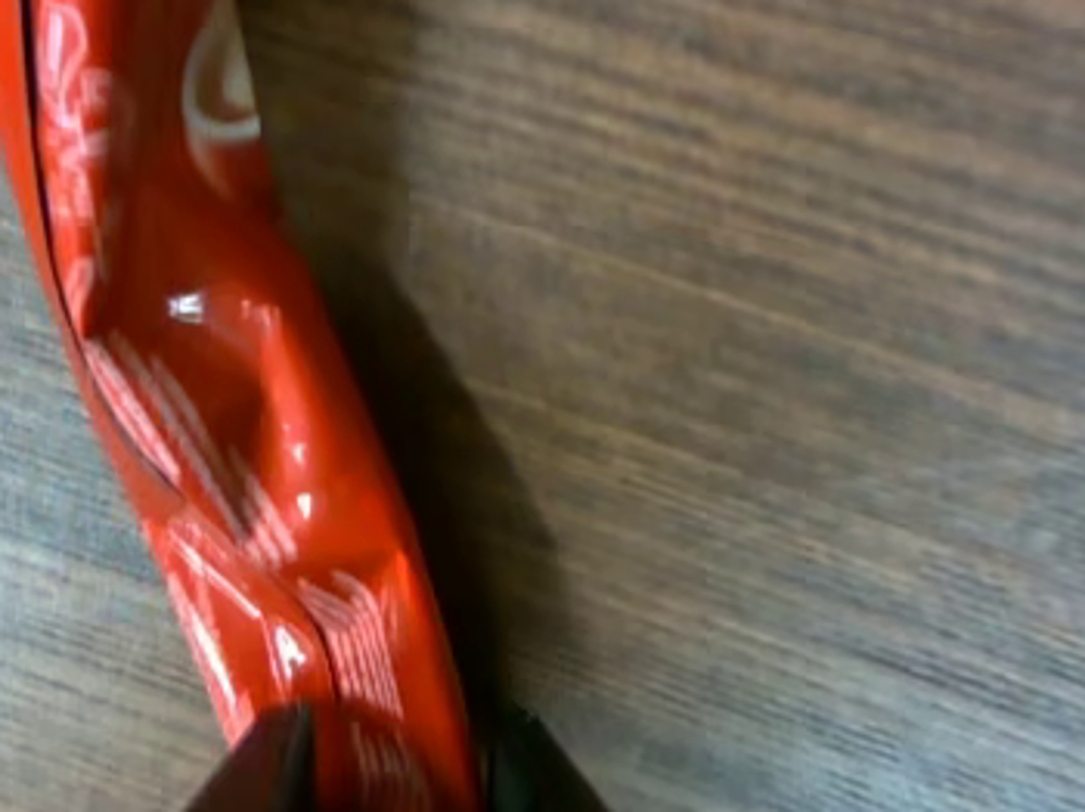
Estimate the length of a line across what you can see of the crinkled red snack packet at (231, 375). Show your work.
Physical span ≈ 2.2 cm
Endpoints: (94, 417), (335, 344)
Span in pixels = sqrt((335 - 94)^2 + (417 - 344)^2) = 252 px
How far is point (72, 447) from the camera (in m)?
0.10
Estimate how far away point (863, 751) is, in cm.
9.4
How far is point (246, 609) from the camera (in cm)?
9.0
